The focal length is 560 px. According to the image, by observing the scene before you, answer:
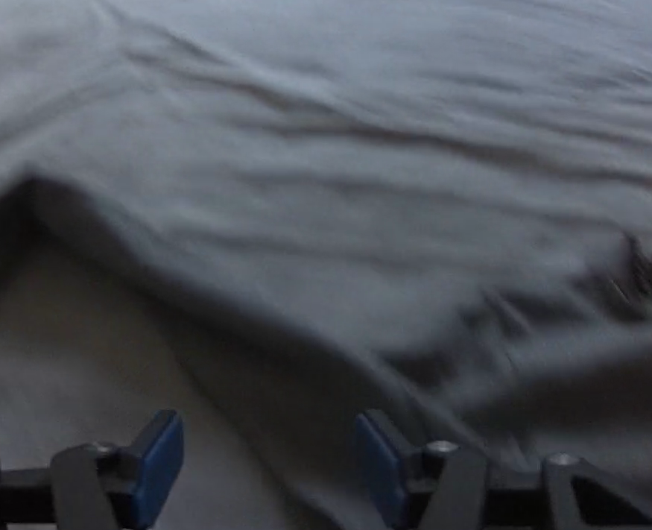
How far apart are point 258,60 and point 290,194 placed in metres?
0.186

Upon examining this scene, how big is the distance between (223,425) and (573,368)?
156 mm

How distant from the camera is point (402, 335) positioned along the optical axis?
258 millimetres

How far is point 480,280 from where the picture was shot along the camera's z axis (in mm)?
285

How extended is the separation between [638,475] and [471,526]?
18.0cm

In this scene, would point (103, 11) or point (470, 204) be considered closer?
point (470, 204)

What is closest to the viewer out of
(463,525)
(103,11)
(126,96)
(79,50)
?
(463,525)

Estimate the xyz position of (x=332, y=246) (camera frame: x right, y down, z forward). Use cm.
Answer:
(0.4, -1.0, 29.7)

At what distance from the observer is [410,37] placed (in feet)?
1.658

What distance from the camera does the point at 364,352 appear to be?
0.244 m

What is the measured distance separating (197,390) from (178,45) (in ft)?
1.185

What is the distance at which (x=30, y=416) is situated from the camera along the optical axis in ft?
0.696

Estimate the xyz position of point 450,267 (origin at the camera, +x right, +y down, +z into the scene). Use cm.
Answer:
(6.6, 0.1, 29.0)

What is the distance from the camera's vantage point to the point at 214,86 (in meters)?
0.417

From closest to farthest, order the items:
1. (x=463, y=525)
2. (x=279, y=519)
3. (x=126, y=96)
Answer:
1. (x=463, y=525)
2. (x=279, y=519)
3. (x=126, y=96)

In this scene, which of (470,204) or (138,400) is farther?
(470,204)

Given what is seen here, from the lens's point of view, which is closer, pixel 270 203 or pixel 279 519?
pixel 279 519

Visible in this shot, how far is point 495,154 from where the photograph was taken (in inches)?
14.44

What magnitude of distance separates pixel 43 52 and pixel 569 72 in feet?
1.699

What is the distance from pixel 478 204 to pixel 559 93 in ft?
0.663

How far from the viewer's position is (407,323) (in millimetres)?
263

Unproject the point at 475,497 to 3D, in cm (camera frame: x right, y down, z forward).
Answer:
(2.5, 3.7, 8.3)

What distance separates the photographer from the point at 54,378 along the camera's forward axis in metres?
0.227
